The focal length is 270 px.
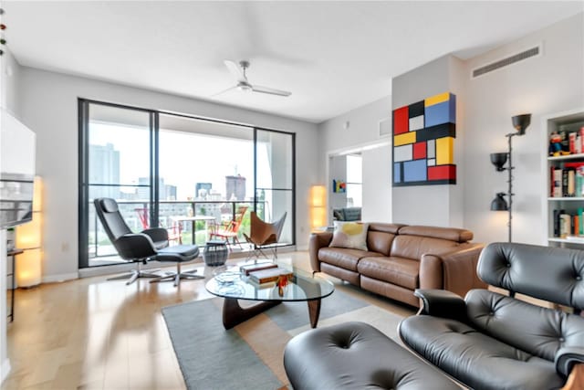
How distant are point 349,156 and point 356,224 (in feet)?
11.0

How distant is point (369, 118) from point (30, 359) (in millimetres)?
5223

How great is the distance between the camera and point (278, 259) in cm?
496

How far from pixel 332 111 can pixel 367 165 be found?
1.31m

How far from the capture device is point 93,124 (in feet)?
13.4

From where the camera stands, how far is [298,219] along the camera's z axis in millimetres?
5961

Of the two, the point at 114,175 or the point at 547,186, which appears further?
the point at 114,175

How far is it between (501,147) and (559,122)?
0.59 metres

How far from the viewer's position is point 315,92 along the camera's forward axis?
14.7 ft

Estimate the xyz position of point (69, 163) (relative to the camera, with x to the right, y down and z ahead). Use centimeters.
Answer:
(-312, -45, 379)

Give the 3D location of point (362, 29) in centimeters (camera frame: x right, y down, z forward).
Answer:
(73, -171, 279)

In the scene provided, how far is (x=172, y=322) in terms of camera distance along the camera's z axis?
2426mm

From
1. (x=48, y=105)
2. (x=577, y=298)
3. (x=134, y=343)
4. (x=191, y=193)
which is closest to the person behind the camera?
(x=577, y=298)

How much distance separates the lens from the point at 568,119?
8.06 ft

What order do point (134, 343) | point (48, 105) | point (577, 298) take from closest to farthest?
point (577, 298), point (134, 343), point (48, 105)

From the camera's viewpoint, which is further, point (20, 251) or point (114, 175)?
point (114, 175)

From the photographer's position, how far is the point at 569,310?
83.1 inches

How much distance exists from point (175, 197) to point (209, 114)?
1.69m

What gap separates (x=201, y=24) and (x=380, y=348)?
3.14 metres

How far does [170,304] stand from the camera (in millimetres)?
2865

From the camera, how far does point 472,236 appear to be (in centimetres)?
284

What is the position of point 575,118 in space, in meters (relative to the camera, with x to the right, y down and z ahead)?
(2.55, -0.69, 2.42)

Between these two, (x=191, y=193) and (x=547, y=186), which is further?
(x=191, y=193)
